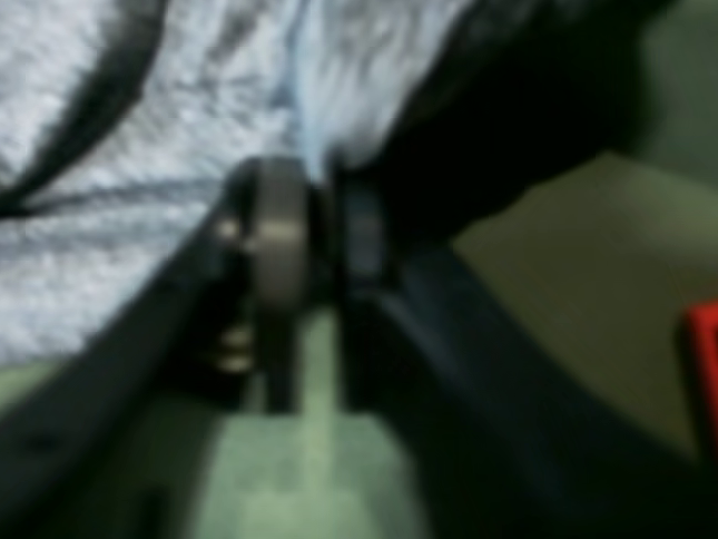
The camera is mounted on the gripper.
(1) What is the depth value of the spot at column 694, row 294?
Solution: Approximately 13.1 cm.
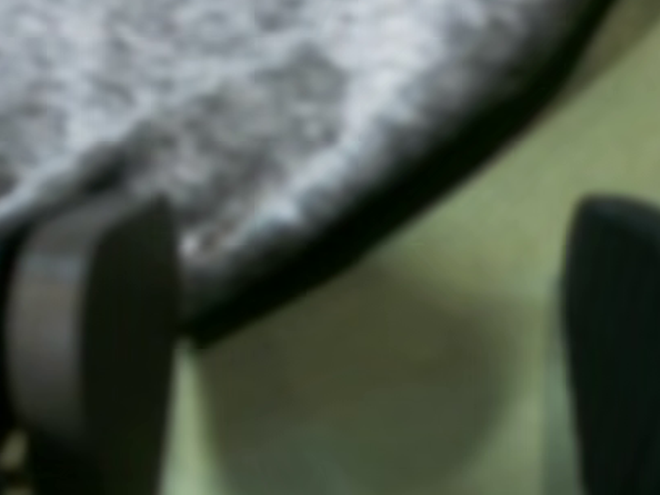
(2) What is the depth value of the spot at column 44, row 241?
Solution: Approximately 8.4 cm.
